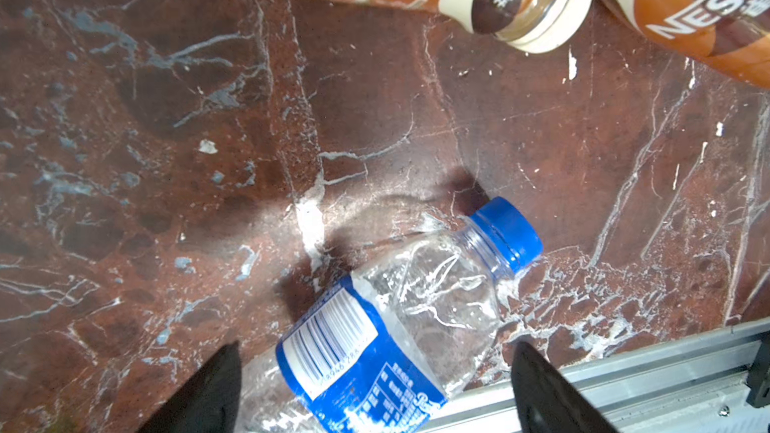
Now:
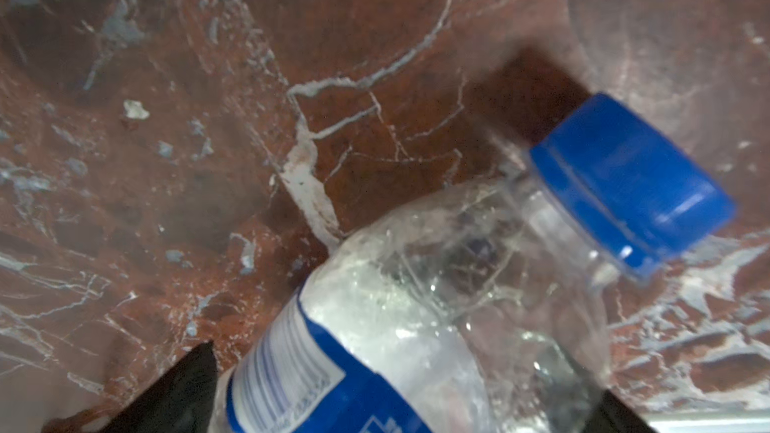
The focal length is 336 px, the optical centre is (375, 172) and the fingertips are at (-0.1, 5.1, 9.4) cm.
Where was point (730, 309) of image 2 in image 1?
[518, 306]
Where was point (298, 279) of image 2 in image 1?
[282, 284]
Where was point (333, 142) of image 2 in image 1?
[336, 188]
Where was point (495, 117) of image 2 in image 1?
[423, 187]
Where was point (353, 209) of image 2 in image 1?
[336, 232]
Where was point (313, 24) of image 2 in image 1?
[344, 123]
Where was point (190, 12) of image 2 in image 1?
[275, 100]
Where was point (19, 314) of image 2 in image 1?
out of view
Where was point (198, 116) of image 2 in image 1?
[254, 159]
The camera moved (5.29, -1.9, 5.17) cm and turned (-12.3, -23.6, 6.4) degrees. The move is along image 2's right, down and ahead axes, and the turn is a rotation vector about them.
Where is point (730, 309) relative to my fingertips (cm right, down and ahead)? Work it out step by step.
Match in image 1: (518, 306)
Lens distortion: small
With the camera's turn undone = (518, 306) rotated by (12.3, 23.6, -6.4) degrees = (727, 227)
Parallax in y = 227 - 309 = -82 px
Pixels from centre = 227 - 172 = 55 px
Depth = (focal length * move down - pixels from centre * move ahead) / parallax = (336 * (-1.9) - 55 * 5.17) / (-82) = (-638.4 - 284.35) / (-82) = -922.75 / (-82) = 11.3 cm
Right of the camera ≈ 12.0 cm
Down from the camera ≈ 4.3 cm
Offset = (right, down, depth) - fingertips = (12.0, 4.3, 11.3) - (-0.1, 5.1, 9.4) = (12.1, -0.8, 1.9) cm
Between the fingers? no
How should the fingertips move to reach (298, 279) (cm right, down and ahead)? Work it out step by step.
Match in image 1: (282, 284)
Lens distortion: small
With the camera's turn undone = (282, 284) rotated by (12.3, 23.6, -6.4) degrees = (433, 207)
Parallax in x = 433 - 298 = 135 px
Pixels from centre = 433 - 375 = 58 px
Depth = (focal length * move right - pixels from centre * move ahead) / parallax = (336 * 5.29 - 58 * 5.17) / 135 = (1777.44 - 299.86) / 135 = 1477.58 / 135 = 10.9 cm
Right of the camera ≈ -2.5 cm
Down from the camera ≈ 3.3 cm
Offset = (right, down, depth) - fingertips = (-2.5, 3.3, 10.9) - (-0.1, 5.1, 9.4) = (-2.4, -1.8, 1.5) cm
Between the fingers? no
